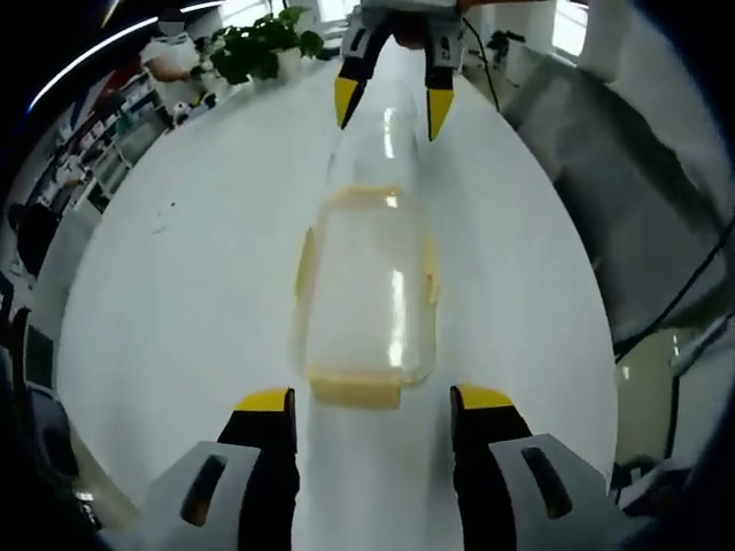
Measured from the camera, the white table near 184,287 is 22.0 centimeters away.
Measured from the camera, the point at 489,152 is 28.1 centimeters away.
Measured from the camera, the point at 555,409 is 13.6 centimeters away.
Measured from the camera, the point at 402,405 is 15.7 centimeters away.
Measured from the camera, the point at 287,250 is 22.6 centimeters away.
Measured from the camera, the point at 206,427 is 14.9 centimeters away.
